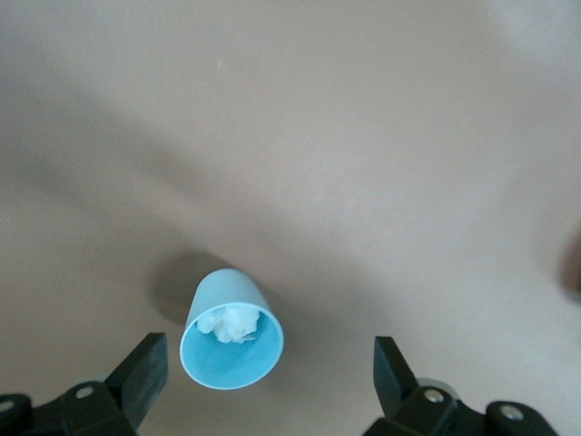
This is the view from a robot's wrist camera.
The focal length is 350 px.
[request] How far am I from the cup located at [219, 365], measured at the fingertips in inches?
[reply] 5.3 inches.
